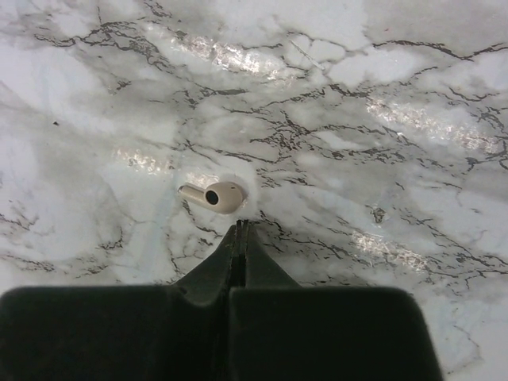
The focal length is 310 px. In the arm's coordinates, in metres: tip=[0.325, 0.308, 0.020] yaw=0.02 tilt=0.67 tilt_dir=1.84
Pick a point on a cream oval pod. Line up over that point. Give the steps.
Cream oval pod: at (223, 198)
Going straight down, the gripper lands at: (245, 230)
Error right in the image ≈ -0.008 m
Error up in the image ≈ 0.018 m
Image right, in the arm's axes = (cos(yaw), sin(yaw)) = (cos(0.02), sin(0.02)) = (1.000, 0.020)
Image up, in the arm's axes = (-sin(yaw), cos(yaw)) = (-0.020, 1.000)
Move = error right × image right + error up × image up = -0.008 × (1.000, 0.020) + 0.018 × (-0.020, 1.000) = (-0.008, 0.018) m
New position = tip + move = (0.325, 0.308) + (-0.008, 0.018) = (0.317, 0.326) m
Length of the move = √((-0.008)² + 0.018²) = 0.01970 m
Already lined up (within 0.02 m)? 0.01970 < 0.02, so yes
